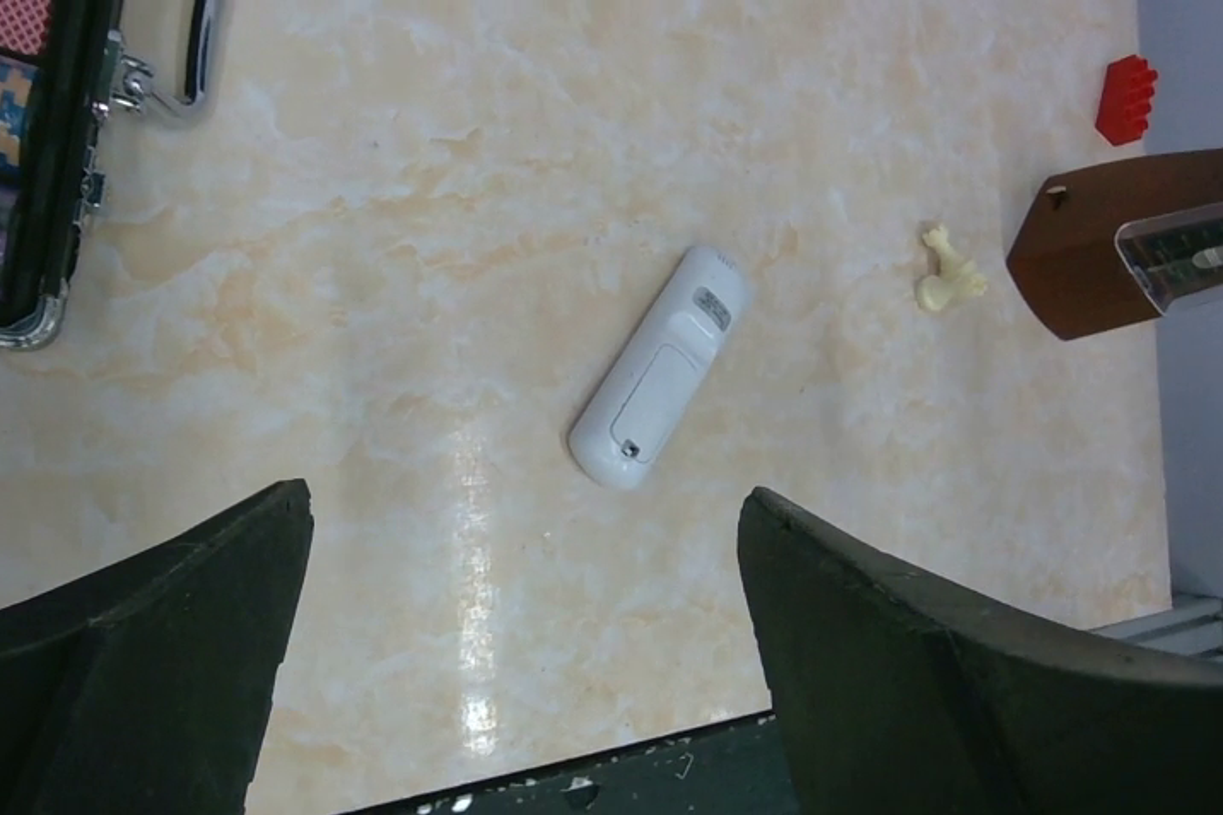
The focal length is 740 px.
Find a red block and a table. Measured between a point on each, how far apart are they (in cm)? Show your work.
Red block: pixel (1126, 98), depth ≈ 59.7 cm
Table: pixel (518, 504), depth ≈ 36.3 cm
Difference in the image plane ≈ 58.2 cm
Depth difference = 59.7 - 36.3 = 23.4 cm
Straight-line distance = √(difference in the image plane² + depth difference²) = √(58.2² + 23.4²) = 62.7 cm
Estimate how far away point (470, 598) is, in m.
0.350
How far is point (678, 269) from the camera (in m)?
0.407
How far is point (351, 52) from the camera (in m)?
0.335
